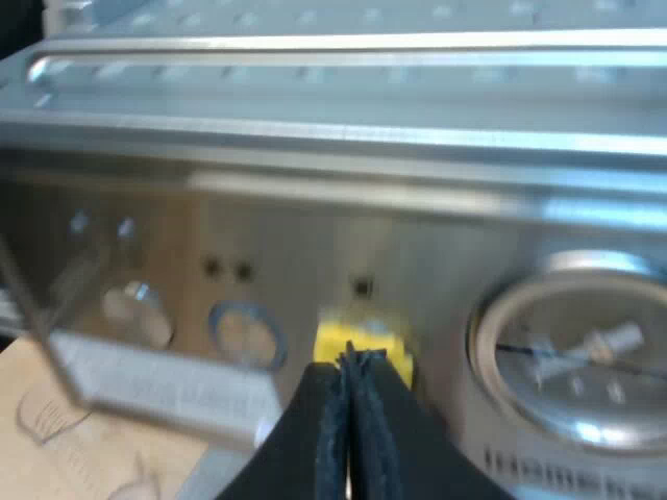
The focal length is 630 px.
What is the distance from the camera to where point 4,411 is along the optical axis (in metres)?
0.532

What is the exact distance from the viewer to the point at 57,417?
519 mm

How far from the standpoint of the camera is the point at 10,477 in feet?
1.562

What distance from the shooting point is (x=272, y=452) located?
93 millimetres

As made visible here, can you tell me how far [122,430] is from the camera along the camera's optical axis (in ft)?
1.626

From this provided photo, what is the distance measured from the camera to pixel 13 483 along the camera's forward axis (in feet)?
1.546

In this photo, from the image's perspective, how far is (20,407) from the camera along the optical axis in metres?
0.533

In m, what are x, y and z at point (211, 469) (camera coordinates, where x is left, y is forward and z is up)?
(0.085, 0.414, -0.135)

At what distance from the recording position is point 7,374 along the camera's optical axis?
1.863 ft

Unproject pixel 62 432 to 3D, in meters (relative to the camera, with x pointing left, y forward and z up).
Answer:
(0.220, 0.504, -0.135)

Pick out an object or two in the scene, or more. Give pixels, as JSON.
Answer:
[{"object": "yellow button", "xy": [367, 341]}, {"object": "round glass gauge", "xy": [584, 354]}]
